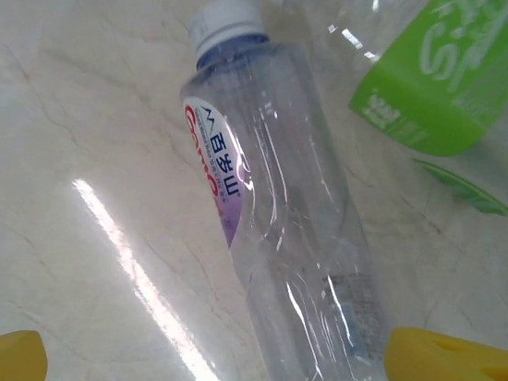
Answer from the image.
If this photo were flipped left to right, would the white-and-green label at column 435, row 92 appear to the left or right of the bottle at column 254, row 117?
a: right
b: left
Answer:
b
When the white-and-green label at column 435, row 92 is pulled away from the bottle at column 254, row 117, which side of the white-and-green label at column 435, row 92 goes last, left or right?
a: right
b: left
Answer:
b
